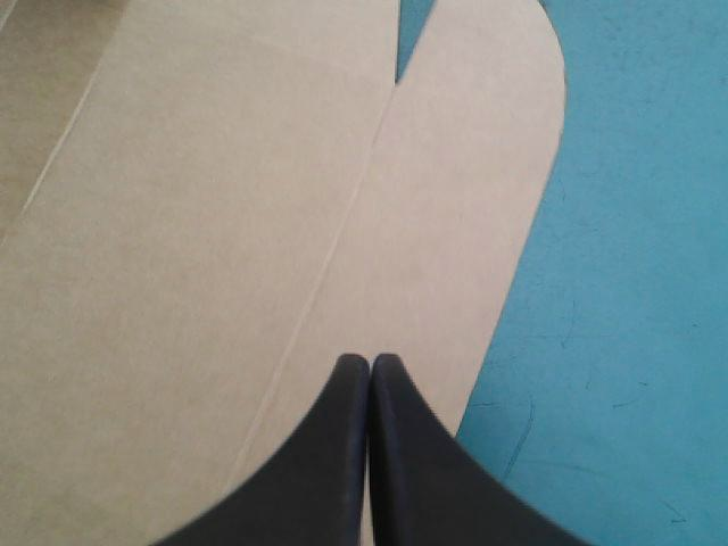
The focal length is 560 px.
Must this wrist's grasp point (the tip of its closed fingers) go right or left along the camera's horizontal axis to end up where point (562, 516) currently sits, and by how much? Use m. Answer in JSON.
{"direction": "right", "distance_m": 0.097}

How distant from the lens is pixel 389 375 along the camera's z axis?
0.346 feet

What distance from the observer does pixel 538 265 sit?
30.9 cm

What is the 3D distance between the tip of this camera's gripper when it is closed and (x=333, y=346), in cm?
13.7

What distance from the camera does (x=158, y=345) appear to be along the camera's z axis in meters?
0.258

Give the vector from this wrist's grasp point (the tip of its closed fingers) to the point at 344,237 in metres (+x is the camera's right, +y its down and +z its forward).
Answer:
(-0.010, -0.037, 0.148)

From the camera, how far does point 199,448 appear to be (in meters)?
0.248

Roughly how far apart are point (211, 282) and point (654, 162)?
248mm

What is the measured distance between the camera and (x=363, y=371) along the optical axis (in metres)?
0.108

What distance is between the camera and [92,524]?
0.791 feet

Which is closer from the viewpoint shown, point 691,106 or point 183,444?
point 183,444

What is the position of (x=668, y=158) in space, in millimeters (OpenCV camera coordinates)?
(170, -49, 316)

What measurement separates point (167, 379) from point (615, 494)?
0.729 ft

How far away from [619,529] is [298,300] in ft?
0.626

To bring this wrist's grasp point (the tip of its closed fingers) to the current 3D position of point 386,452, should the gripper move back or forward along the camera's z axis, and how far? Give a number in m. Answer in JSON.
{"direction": "back", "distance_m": 0.039}

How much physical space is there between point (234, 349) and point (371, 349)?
0.205ft

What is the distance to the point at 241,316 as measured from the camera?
0.858ft

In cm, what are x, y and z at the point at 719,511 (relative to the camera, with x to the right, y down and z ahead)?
(17.2, 12.7, 27.1)

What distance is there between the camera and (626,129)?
32.2cm

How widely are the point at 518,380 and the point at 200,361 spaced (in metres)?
0.161

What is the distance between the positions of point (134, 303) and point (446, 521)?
23.1cm

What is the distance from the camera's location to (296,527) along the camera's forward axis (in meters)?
0.062

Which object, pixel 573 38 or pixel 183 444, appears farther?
pixel 573 38

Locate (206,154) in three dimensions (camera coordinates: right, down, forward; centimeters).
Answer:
(-7.9, -4.7, 28.3)
